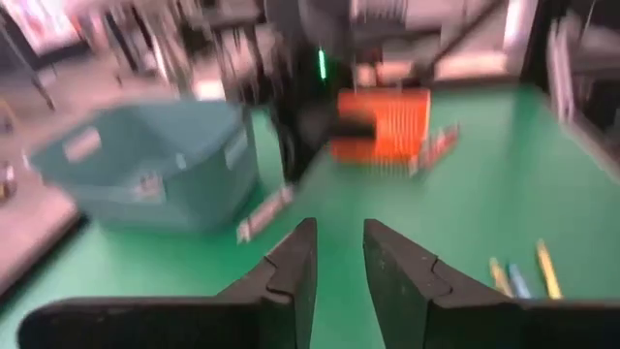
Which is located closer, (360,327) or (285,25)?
(285,25)

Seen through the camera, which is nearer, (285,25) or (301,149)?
(285,25)

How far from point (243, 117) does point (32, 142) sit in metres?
3.64

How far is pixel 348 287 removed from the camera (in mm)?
315

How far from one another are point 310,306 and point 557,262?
0.32 m

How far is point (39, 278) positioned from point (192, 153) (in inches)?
10.39

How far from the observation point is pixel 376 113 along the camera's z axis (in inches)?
20.78

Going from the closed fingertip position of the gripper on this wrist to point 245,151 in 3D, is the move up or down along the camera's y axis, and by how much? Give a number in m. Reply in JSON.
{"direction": "up", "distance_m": 0.053}

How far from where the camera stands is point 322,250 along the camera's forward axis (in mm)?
357

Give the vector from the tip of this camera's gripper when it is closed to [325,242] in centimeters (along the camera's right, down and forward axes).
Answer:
(0.4, 5.7, 25.6)

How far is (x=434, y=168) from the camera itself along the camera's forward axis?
0.44m

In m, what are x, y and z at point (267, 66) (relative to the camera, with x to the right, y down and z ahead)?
(-0.040, -0.099, 0.279)

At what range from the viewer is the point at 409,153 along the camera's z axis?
447mm

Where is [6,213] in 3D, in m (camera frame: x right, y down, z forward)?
(-2.080, 0.247, 2.108)

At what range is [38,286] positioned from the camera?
0.38 metres

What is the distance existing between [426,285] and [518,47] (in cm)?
68.3

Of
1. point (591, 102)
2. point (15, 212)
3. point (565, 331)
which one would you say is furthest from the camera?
point (15, 212)

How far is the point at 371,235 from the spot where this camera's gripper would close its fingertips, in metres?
0.02

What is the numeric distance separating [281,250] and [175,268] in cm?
34.3

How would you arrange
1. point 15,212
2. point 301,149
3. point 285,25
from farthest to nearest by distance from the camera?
point 15,212
point 301,149
point 285,25

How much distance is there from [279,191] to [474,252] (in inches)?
10.09

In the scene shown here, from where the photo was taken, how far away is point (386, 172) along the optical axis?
448 mm

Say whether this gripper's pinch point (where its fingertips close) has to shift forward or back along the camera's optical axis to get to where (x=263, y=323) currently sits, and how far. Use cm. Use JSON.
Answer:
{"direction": "back", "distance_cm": 7.3}

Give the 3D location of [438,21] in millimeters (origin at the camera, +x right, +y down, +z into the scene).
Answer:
(324, -401, 803)

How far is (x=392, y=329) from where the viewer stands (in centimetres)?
7.9

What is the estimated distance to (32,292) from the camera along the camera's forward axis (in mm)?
376
